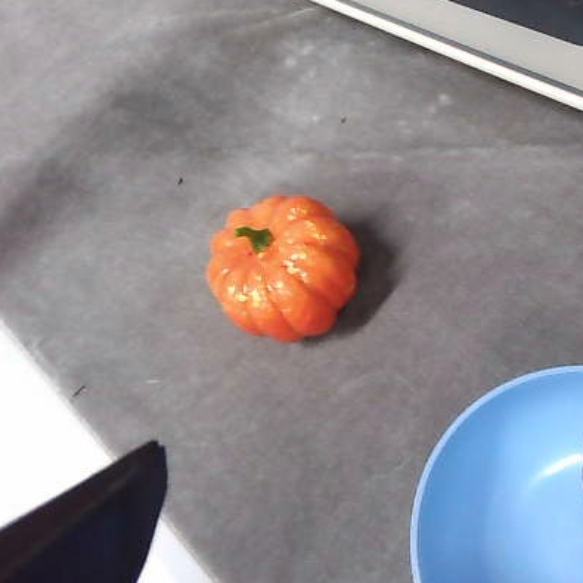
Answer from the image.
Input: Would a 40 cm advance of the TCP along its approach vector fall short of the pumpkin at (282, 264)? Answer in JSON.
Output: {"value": false}
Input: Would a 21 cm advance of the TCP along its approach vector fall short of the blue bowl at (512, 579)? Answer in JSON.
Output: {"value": false}
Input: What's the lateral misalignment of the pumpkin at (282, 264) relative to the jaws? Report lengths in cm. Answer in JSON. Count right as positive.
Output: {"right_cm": -4.8}
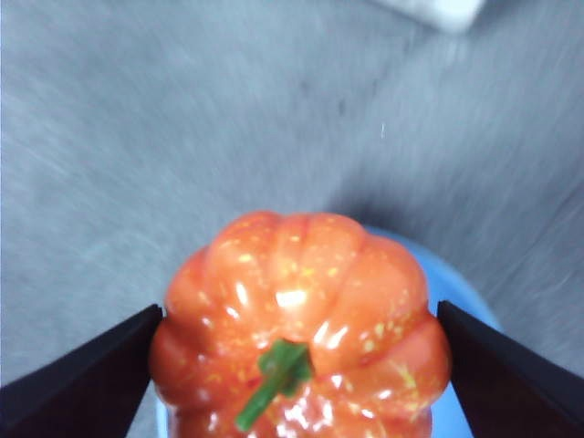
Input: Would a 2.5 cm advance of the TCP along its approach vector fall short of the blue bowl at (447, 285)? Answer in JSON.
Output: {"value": true}
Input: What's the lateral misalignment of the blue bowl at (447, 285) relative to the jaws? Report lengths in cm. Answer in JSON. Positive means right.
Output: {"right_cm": 6.0}
